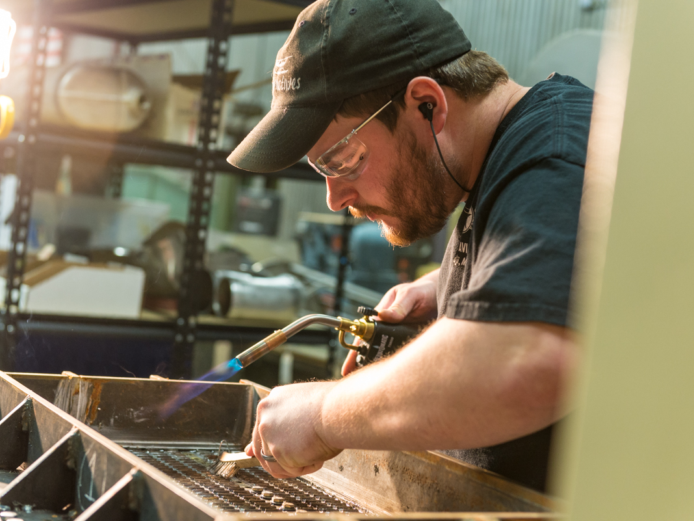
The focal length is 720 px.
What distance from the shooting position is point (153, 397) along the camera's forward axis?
129 centimetres

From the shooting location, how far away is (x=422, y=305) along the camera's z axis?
134 cm

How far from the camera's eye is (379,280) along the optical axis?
201 inches

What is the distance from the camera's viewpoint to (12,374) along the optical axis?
3.94 feet

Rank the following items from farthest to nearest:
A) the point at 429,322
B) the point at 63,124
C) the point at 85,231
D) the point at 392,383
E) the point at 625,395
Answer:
the point at 85,231 > the point at 63,124 > the point at 429,322 > the point at 392,383 > the point at 625,395

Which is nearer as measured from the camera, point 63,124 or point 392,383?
point 392,383

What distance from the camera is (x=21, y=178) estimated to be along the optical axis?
2.11 m

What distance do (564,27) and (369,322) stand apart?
4664 millimetres

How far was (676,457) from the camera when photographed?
0.42 meters

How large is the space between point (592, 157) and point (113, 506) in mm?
549

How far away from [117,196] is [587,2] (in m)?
3.55

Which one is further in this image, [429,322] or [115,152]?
[115,152]

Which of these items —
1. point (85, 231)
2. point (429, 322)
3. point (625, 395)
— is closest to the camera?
point (625, 395)

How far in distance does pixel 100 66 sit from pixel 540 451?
1965mm

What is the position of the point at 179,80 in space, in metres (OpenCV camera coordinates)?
(-0.61, -0.65, 2.61)

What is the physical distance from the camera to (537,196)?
78 cm

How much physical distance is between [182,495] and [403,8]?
749 millimetres

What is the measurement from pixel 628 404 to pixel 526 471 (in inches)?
23.8

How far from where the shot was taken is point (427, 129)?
1.09 metres

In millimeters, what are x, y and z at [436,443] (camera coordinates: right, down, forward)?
(97, 196, 770)

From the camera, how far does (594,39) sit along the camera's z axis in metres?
2.42

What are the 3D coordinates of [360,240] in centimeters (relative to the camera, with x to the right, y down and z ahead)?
(10, -15, 522)
